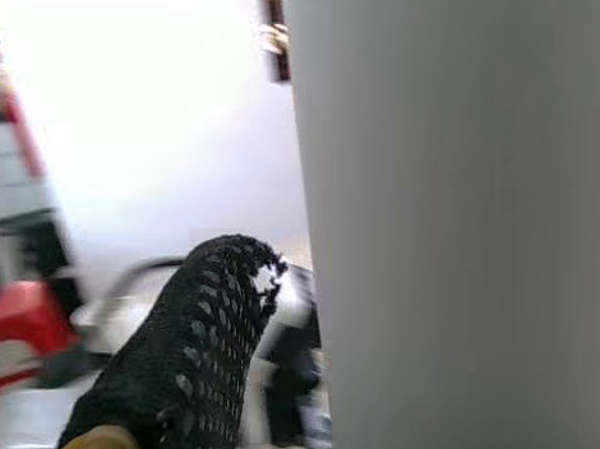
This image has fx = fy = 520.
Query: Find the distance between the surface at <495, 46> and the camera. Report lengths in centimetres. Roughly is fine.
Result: 4
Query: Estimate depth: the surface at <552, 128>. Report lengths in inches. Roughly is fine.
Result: 2
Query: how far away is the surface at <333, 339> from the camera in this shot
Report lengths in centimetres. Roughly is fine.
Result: 6
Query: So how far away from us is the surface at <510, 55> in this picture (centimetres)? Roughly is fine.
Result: 4
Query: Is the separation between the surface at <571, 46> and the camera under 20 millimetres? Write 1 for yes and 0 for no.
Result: 0
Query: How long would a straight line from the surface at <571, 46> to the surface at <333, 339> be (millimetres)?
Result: 39
